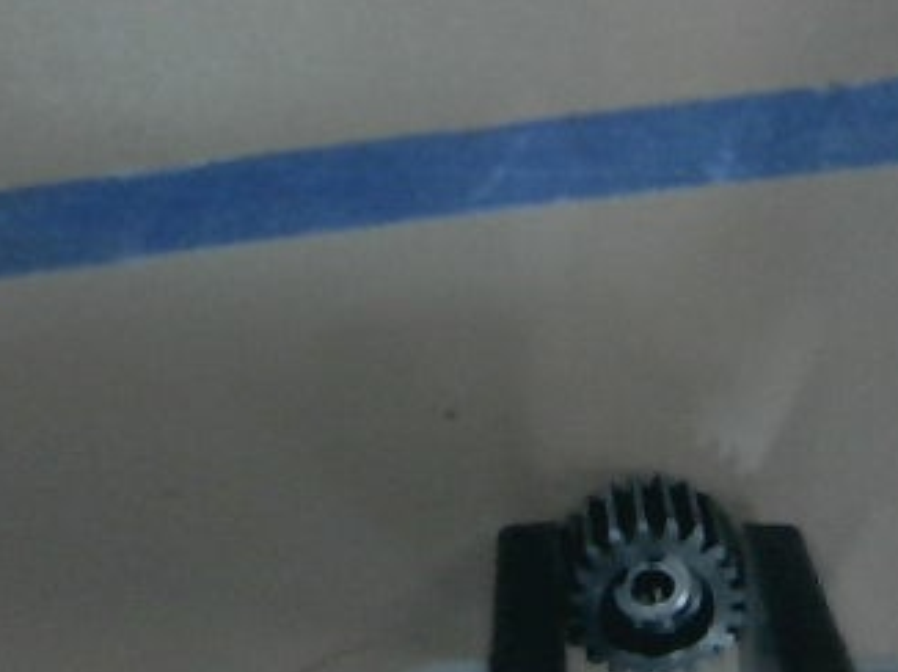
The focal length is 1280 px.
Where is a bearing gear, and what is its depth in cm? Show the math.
Pixel: (656, 549)
Endpoints: (575, 579), (743, 574)
Apparent size = √((743 - 575)² + (579 - 574)²) = 168 px
True size ≈ 1.9 cm
Depth = focal length · true size / apparent size = 1280 · 1.9 / 168 = 14.5 cm
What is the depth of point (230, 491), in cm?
15.3
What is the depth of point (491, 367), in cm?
15.0
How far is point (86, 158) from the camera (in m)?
0.142
